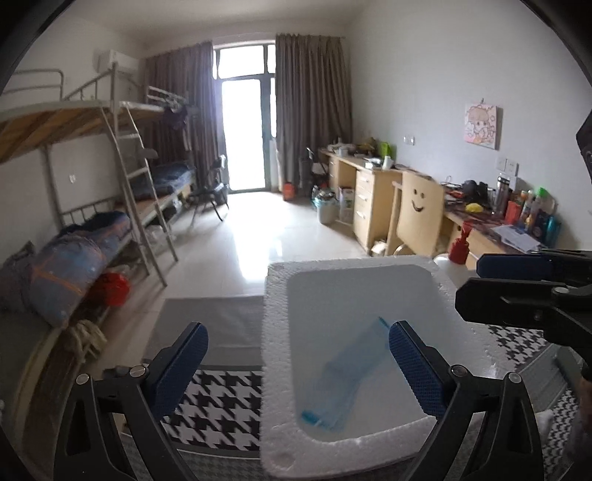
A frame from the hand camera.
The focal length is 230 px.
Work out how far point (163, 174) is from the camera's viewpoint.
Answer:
259.5 centimetres
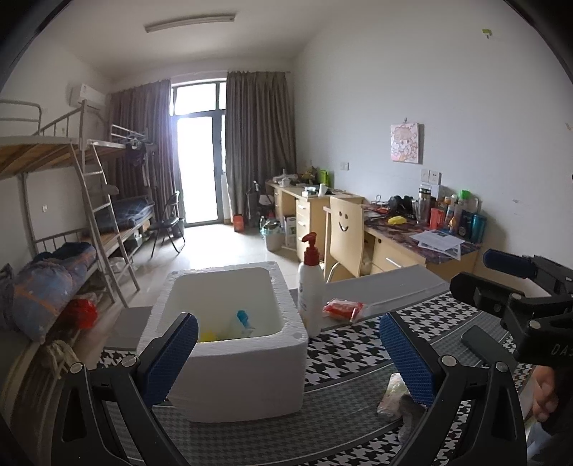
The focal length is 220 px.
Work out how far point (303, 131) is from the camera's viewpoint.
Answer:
304.7 centimetres
